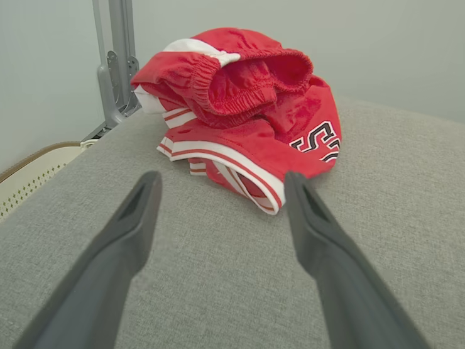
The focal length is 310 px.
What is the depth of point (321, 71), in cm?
78.6
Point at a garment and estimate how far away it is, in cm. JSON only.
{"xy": [242, 99], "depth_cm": 26.3}
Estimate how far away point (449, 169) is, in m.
0.334
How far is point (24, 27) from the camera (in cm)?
57.7
